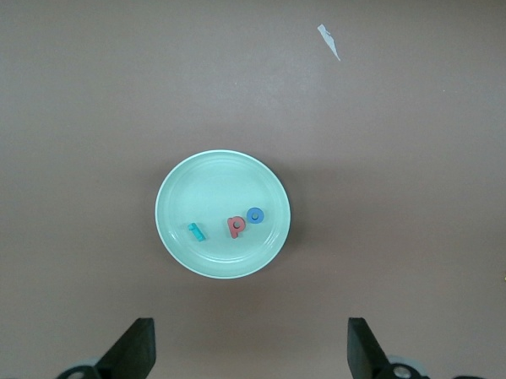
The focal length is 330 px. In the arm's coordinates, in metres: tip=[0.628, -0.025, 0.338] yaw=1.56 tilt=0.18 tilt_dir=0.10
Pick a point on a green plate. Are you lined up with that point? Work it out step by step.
Green plate: pixel (220, 176)
Where the gripper would land: (260, 183)
Offset right in the picture ≈ -0.060 m
Offset up in the picture ≈ 0.012 m
Picture right, in the arm's axes = (cos(yaw), sin(yaw)) = (cos(1.56), sin(1.56)) = (0.011, 1.000)
Picture up, in the arm's axes = (-sin(yaw), cos(yaw)) = (-1.000, 0.011)
Move = offset right × picture right + offset up × picture up = -0.060 × (0.011, 1.000) + 0.012 × (-1.000, 0.011) = (-0.013, -0.060) m
Target = tip + move = (0.628, -0.025) + (-0.013, -0.060) = (0.615, -0.085) m
Distance to move = √((-0.013)² + (-0.060)²) = 0.061 m
Lined up (within 0.02 m)? 0.061 ≥ 0.02, so no
